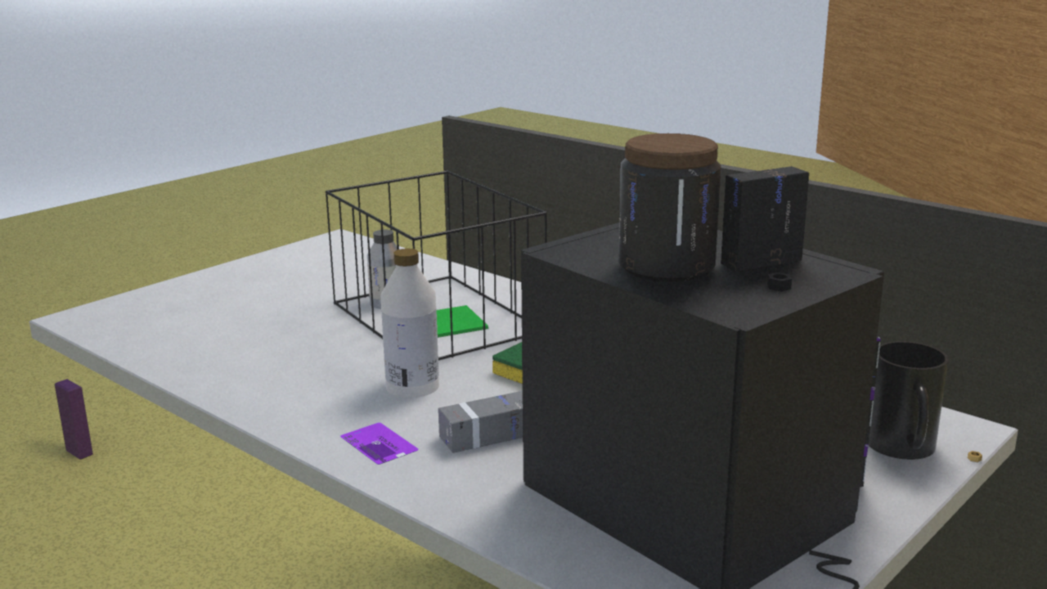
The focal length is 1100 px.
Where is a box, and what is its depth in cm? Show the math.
Position in the image: (764, 218)
Endpoints: (762, 266), (767, 169)
Size in pixels = √((767 - 762)² + (266 - 169)²) = 97 px
True size ≈ 9.0 cm
Distance = focal length · true size / size in pixels = 1100 · 9.0 / 97 = 102.1 cm
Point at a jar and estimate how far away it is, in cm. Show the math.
Position in the image: (669, 206)
Endpoints: (665, 280), (672, 133)
Size in pixels = √((672 - 665)² + (280 - 133)²) = 147 px
True size ≈ 13.4 cm
Distance = focal length · true size / size in pixels = 1100 · 13.4 / 147 = 100.3 cm
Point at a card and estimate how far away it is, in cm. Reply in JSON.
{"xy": [379, 442], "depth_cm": 124.9}
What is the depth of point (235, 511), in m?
2.721
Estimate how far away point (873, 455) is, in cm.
121.4
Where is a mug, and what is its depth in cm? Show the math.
Position in the image: (908, 400)
Endpoints: (901, 458), (915, 342)
Size in pixels = √((915 - 901)² + (458 - 342)²) = 117 px
True size ≈ 13.2 cm
Distance = focal length · true size / size in pixels = 1100 · 13.2 / 117 = 124.1 cm
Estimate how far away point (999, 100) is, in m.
4.579
